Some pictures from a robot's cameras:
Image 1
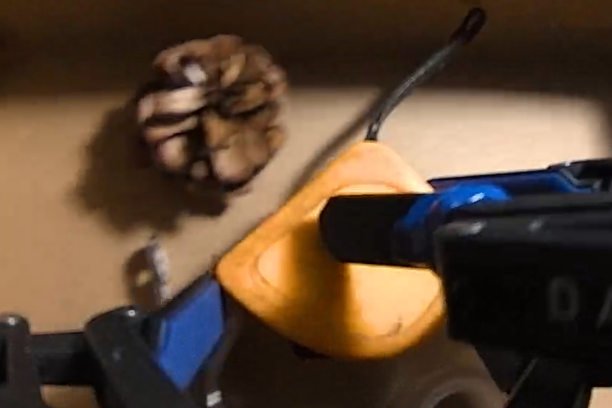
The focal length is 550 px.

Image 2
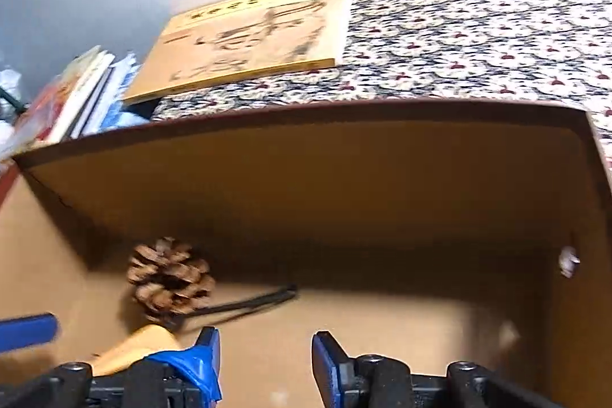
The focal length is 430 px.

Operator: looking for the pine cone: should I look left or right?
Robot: left
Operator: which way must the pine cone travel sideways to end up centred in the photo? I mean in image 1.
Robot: right
